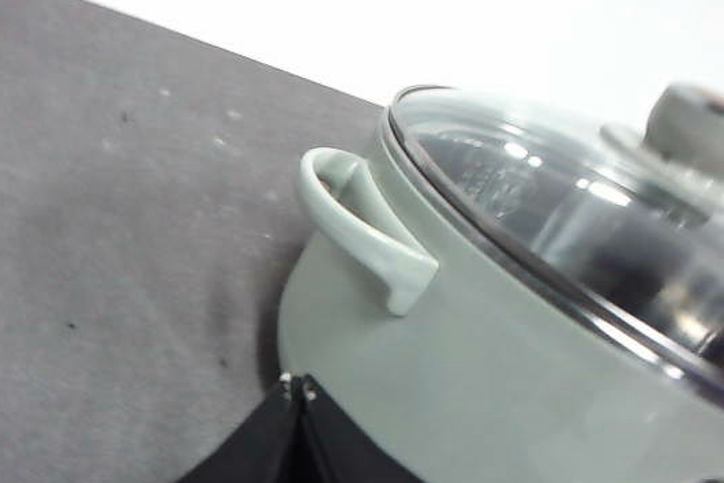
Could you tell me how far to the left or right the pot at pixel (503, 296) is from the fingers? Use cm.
6.3 cm to the right
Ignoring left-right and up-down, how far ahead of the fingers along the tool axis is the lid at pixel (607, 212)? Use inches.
8.8 in
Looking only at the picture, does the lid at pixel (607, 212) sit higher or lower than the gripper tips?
higher
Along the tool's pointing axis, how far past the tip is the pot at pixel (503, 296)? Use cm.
7.2 cm
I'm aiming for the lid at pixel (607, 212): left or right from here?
right
